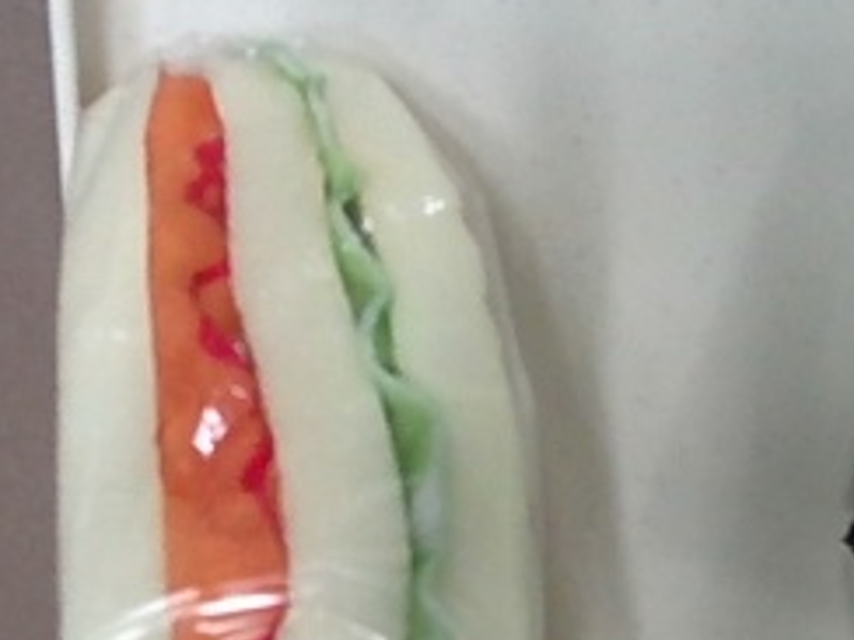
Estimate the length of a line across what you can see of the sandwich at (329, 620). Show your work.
True size ≈ 4.6 cm
Edge pixels: (62, 624), (542, 618)
Size in the image = √((542 − 62)² + (624 − 618)²) = 480 px
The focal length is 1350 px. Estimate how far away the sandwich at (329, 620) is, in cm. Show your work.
Depth = focal length × true size ÷ size in the image = 1350 × 4.6 ÷ 480 = 12.9 cm
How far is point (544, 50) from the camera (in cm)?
19.4
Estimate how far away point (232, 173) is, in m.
0.149
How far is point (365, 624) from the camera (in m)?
0.123
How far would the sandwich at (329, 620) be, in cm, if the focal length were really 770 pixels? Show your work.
Depth = focal length × true size ÷ size in the image = 770 × 4.6 ÷ 480 = 7.4 cm
